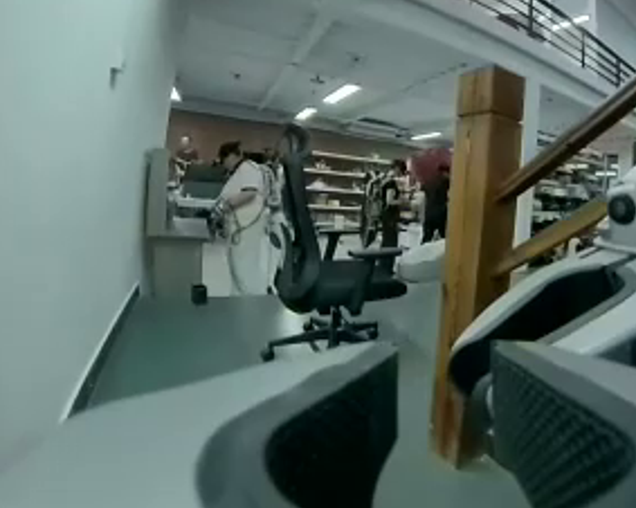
### Pick the farther one: the point at 239,48 or the point at 129,201.
The point at 239,48, it's more distant.

### Please report the distance between the lens and the point at 529,297.
Roughly 0.15 m from the viewpoint.

### What's the range from the camera to the point at 223,34?
It's about 3.40 m away.

### What's nearer the camera in this picture, the point at 616,234 or the point at 594,331?
The nearer one is the point at 594,331.

### Straight-line distance, the point at 239,48 to the point at 529,297?
I'd say 4.41 m.

### Calculate the distance from the point at 297,320 to the point at 594,331.
I'd say 2.30 m.

### Tell me how far it is between the point at 129,201 and the point at 223,34.
Around 2.26 m.

### Give me the depth of the point at 297,320.
Roughly 2.36 m.

